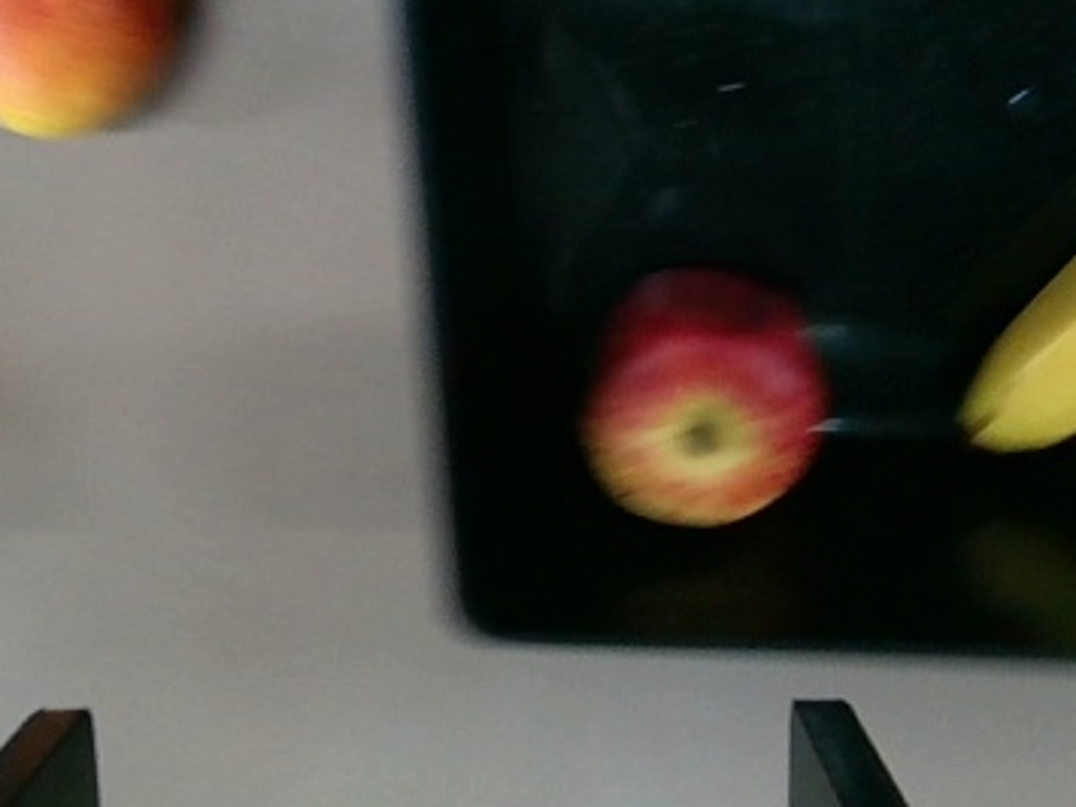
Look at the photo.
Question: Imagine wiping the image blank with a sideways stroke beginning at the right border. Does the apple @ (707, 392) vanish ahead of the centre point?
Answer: yes

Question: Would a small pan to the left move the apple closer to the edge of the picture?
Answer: yes

